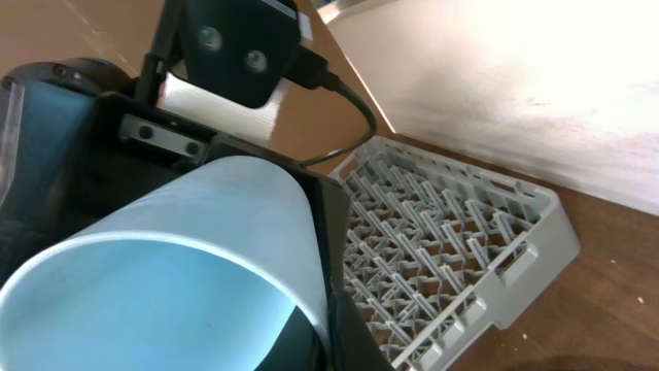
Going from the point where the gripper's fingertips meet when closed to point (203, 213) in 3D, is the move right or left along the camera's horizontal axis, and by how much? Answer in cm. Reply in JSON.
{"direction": "left", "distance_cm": 2.9}

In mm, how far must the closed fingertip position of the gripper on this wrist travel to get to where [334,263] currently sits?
34

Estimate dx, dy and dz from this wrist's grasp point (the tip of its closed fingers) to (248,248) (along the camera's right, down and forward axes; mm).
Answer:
(-17, -21, -22)

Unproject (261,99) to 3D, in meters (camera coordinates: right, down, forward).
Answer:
(-0.030, -0.039, 0.151)

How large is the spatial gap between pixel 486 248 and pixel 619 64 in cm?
28.5

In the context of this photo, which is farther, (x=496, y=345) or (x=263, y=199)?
(x=496, y=345)

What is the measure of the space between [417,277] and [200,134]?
18.92 inches

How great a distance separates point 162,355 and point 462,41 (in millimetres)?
534

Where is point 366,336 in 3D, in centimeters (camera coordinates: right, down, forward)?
(0.8, 3.0, 6.7)

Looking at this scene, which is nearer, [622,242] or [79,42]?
[622,242]

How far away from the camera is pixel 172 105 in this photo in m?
0.157

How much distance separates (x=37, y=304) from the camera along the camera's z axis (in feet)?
0.272

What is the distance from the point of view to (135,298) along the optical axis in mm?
109

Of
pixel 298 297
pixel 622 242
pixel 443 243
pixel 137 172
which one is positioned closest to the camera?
pixel 298 297

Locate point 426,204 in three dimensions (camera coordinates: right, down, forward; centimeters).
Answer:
(19.9, 3.8, 66.4)

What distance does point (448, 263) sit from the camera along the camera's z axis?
1.823 ft

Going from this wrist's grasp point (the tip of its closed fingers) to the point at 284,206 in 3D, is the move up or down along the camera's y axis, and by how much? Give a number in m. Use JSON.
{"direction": "up", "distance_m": 0.028}

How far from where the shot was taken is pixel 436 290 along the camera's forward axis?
0.535m

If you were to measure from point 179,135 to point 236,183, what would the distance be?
6.1 centimetres

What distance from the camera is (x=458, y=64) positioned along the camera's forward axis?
0.537m

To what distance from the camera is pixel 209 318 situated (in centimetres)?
12.2

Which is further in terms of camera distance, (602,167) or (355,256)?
(355,256)

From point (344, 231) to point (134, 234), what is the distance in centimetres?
9.4

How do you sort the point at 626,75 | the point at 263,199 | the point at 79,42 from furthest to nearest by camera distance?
the point at 79,42 → the point at 626,75 → the point at 263,199

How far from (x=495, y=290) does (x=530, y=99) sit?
0.871 feet

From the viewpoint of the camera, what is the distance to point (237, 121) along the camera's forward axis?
0.528ft

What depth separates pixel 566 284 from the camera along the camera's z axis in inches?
17.10
